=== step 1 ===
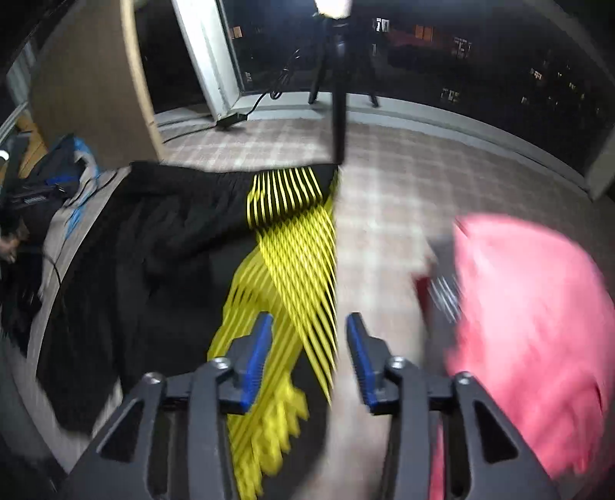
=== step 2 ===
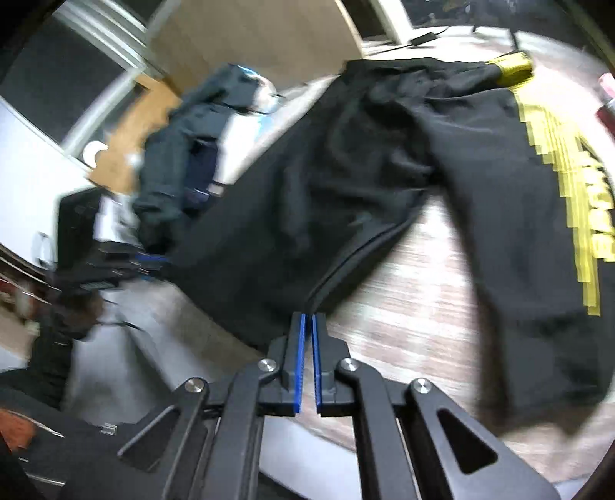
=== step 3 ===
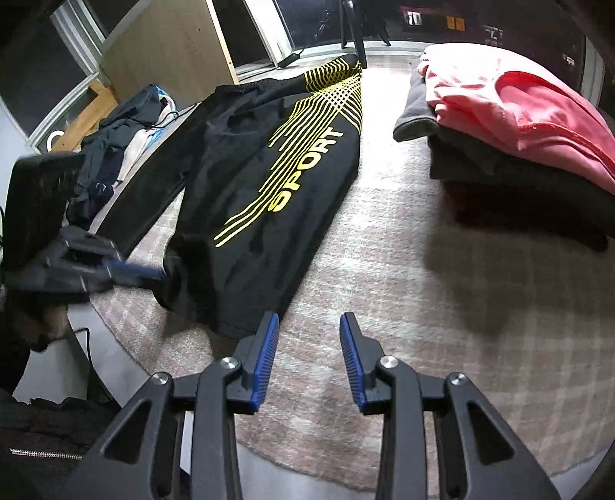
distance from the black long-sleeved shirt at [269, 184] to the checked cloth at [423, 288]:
15.8cm
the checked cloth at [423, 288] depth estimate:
13.8cm
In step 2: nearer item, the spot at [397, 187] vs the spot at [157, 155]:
The spot at [397, 187]
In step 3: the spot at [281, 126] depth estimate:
26.2cm
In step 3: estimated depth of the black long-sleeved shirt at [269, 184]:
21.1cm
